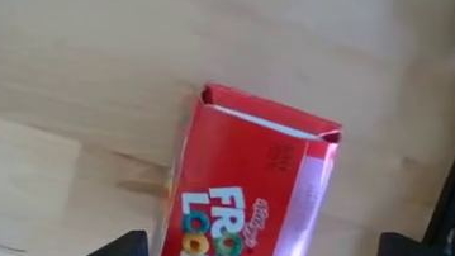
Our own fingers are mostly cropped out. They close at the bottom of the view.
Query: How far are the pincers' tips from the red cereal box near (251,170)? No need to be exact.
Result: approx. 0.02 meters
